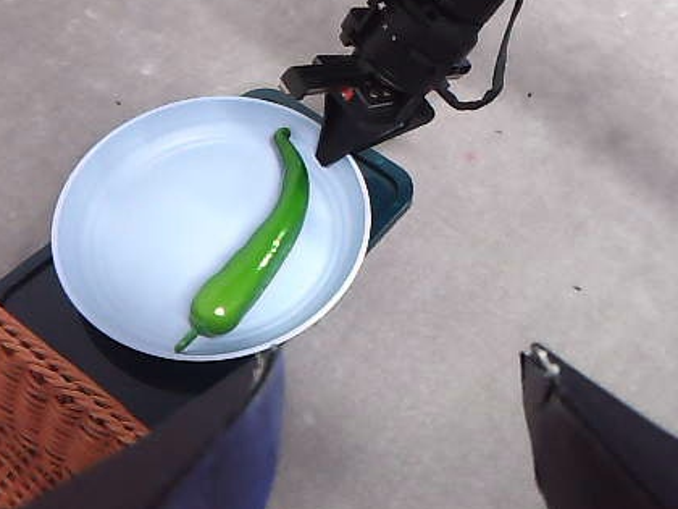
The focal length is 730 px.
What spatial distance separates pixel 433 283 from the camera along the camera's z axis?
0.50 meters

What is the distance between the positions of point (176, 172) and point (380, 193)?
0.15 metres

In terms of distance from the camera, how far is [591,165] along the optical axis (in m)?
0.56

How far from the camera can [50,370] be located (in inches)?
15.72

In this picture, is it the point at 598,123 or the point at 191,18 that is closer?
the point at 598,123

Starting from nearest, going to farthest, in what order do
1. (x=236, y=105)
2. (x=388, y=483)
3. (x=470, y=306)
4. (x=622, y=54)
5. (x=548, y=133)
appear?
(x=388, y=483) → (x=470, y=306) → (x=236, y=105) → (x=548, y=133) → (x=622, y=54)

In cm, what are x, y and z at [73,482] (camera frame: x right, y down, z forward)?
(-3.0, 2.6, 9.0)

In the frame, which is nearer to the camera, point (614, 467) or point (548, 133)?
point (614, 467)

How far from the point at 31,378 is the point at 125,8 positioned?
1.210 ft

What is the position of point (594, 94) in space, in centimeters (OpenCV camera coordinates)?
(21.7, -13.6, 60.3)

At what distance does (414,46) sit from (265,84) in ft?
0.70

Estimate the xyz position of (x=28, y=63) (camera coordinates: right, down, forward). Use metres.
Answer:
(-0.246, -0.152, 0.605)

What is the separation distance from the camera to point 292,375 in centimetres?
46.4

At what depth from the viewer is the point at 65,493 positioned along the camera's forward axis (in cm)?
8.7

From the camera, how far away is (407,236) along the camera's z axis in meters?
0.52

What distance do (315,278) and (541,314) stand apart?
0.15m

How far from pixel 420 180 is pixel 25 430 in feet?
1.00

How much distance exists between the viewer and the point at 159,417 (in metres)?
0.45

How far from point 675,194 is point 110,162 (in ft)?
1.36

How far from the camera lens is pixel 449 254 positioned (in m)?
0.51

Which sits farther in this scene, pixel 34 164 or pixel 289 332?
pixel 34 164

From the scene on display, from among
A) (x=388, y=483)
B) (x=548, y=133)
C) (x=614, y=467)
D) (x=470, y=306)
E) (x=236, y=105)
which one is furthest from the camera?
(x=548, y=133)

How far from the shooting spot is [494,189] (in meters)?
0.55
